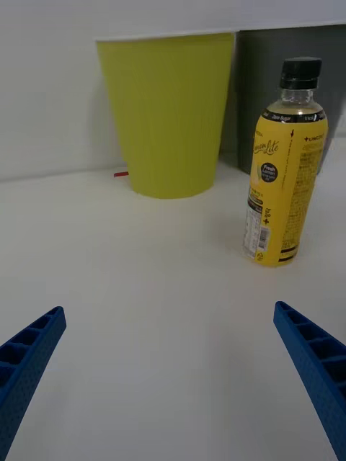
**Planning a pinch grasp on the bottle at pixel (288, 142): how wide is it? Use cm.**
6.0

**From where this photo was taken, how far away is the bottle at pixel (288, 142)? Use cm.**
24.3

